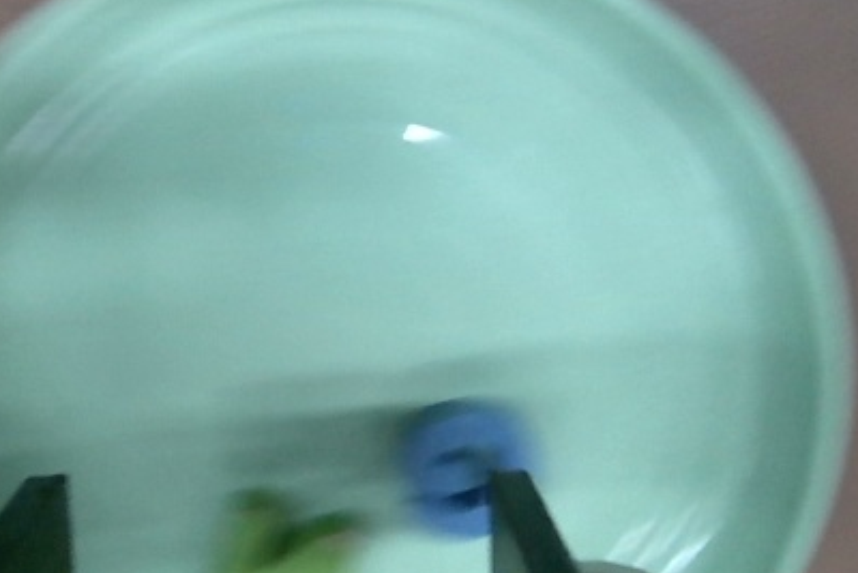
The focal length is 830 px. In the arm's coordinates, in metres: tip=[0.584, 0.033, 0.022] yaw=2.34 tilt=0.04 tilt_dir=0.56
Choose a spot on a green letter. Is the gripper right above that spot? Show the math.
Green letter: pixel (286, 556)
Where the gripper would land: (286, 437)
Gap right in the image ≈ 0.000 m
Gap up in the image ≈ -0.028 m
Image right, in the arm's axes = (cos(yaw), sin(yaw)) = (cos(2.34), sin(2.34)) = (-0.696, 0.718)
Image up, in the arm's axes = (-sin(yaw), cos(yaw)) = (-0.718, -0.696)
Move = gap right × image right + gap up × image up = 0.000 × (-0.696, 0.718) + (-0.028) × (-0.718, -0.696) = (0.020, 0.019) m
Target = tip + move = (0.584, 0.033) + (0.020, 0.019) = (0.604, 0.052) m
Length of the move = √(0.020² + 0.019²) = 0.028 m
Lined up (within 0.02 m)? 0.028 ≥ 0.02, so no
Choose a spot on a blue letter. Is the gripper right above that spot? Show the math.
Blue letter: pixel (455, 460)
Where the gripper would land: (286, 437)
Gap right in the image ≈ 0.038 m
Gap up in the image ≈ -0.005 m
Image right, in the arm's axes = (cos(yaw), sin(yaw)) = (cos(2.34), sin(2.34)) = (-0.696, 0.718)
Image up, in the arm's axes = (-sin(yaw), cos(yaw)) = (-0.718, -0.696)
Move = gap right × image right + gap up × image up = 0.038 × (-0.696, 0.718) + (-0.005) × (-0.718, -0.696) = (-0.023, 0.031) m
Target = tip + move = (0.584, 0.033) + (-0.023, 0.031) = (0.561, 0.064) m
Length of the move = √((-0.023)² + 0.031²) = 0.039 m
Lined up (within 0.02 m)? 0.039 ≥ 0.02, so no
